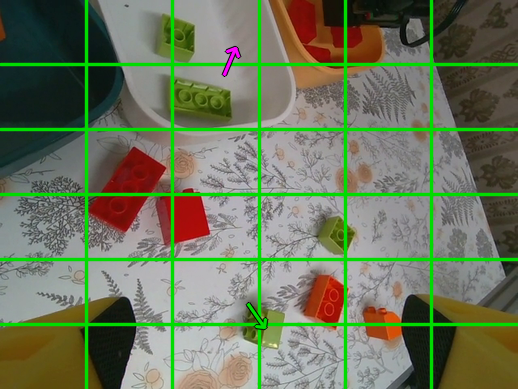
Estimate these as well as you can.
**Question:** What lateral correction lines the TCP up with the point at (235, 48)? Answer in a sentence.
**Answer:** The lateral offset of the point at (235, 48) from the gripper fingertips is 33 mm to the left.

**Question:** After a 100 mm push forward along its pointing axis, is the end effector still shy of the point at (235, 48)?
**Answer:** Yes.

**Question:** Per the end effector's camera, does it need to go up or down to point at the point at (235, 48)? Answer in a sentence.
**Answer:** To line up on the point at (235, 48), the camera view shows the gripper should go up.

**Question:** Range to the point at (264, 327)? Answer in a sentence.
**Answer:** The point at (264, 327) is at a depth of 278 mm.

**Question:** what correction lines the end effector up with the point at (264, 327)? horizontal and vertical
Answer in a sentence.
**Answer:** Before approaching the point at (264, 327), the arm must first move 0 mm to the left and 155 mm down.

